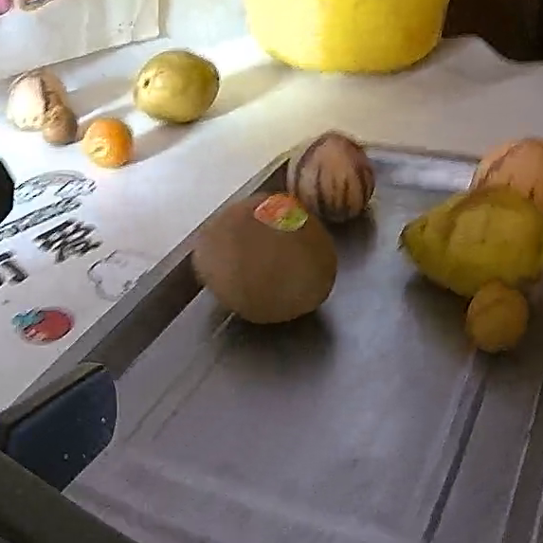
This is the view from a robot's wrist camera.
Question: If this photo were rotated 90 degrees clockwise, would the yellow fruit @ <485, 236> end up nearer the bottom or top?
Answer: bottom

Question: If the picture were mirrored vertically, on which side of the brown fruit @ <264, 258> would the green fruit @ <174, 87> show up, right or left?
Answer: left

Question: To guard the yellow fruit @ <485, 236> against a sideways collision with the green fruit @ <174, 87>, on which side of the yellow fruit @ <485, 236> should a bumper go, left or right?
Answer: left

